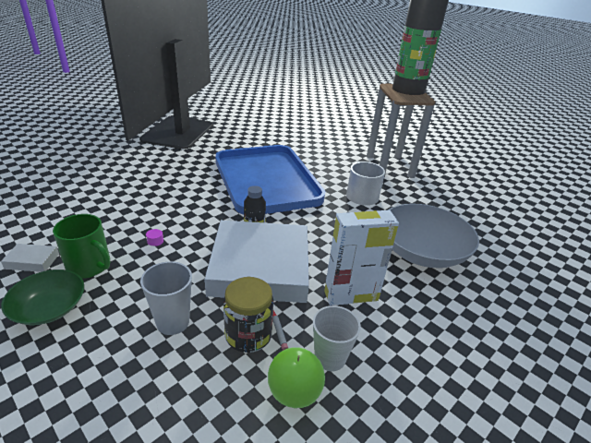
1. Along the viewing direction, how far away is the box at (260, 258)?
The distance between the lens and the box at (260, 258) is 0.773 m.
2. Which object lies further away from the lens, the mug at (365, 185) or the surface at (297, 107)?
Of the two, the mug at (365, 185) and the surface at (297, 107), the farther is the surface at (297, 107).
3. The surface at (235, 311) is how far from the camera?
Relative to the camera, the surface at (235, 311) sits at a depth of 0.601 m.
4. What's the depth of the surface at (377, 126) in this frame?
From the viewpoint of this photo, the surface at (377, 126) is 1.202 m away.
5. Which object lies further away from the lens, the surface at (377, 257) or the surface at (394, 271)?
Comparing the surface at (394, 271) and the surface at (377, 257), the more distant object is the surface at (394, 271).
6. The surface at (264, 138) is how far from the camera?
In camera coordinates, the surface at (264, 138) has a depth of 1.327 m.
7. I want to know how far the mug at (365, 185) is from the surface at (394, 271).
The 3D distance between the mug at (365, 185) and the surface at (394, 271) comes to 0.254 m.
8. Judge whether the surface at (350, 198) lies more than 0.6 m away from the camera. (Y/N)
Y
